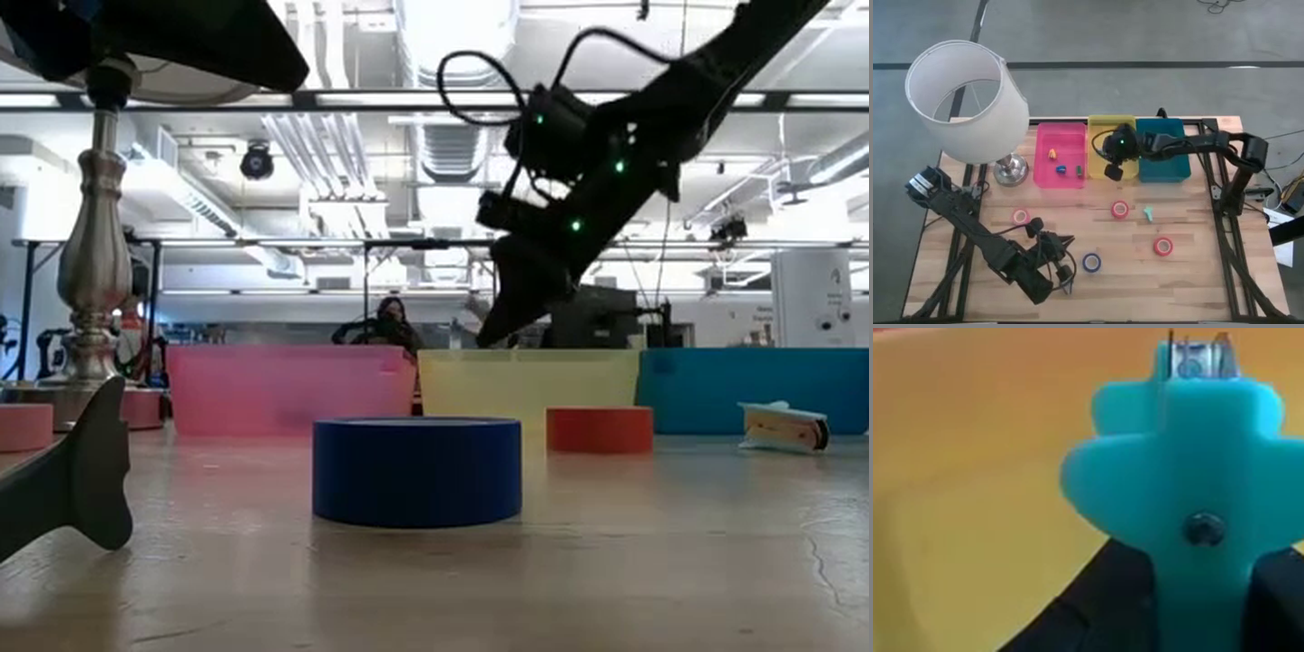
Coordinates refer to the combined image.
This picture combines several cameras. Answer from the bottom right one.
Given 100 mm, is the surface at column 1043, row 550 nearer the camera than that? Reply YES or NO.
NO.
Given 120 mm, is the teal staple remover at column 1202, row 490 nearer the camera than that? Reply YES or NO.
YES.
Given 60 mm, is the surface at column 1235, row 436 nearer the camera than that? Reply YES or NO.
NO.
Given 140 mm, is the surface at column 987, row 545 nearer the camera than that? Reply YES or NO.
NO.
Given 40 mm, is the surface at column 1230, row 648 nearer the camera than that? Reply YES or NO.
NO.
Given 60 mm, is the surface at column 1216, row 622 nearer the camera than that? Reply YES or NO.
NO.
